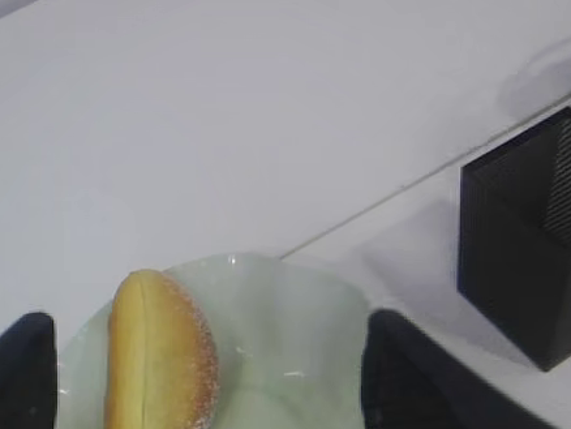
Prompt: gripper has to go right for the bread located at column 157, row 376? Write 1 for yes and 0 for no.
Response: 0

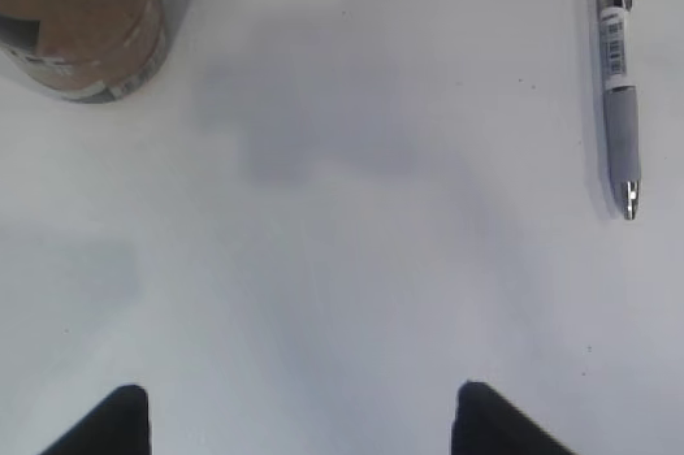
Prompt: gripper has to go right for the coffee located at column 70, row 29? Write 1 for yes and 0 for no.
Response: 0

